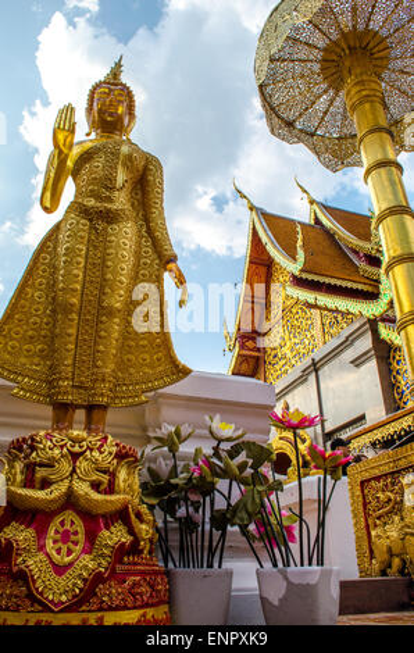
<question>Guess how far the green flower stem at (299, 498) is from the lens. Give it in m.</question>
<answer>1.95 m</answer>
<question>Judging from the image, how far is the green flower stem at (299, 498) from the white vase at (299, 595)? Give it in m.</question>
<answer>0.28 m</answer>
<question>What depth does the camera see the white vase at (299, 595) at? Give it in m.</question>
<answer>1.81 m</answer>
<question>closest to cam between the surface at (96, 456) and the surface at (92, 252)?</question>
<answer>The surface at (96, 456)</answer>
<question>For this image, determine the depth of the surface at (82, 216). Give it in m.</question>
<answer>2.85 m</answer>
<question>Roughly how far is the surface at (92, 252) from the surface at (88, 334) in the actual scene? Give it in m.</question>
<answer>0.41 m</answer>
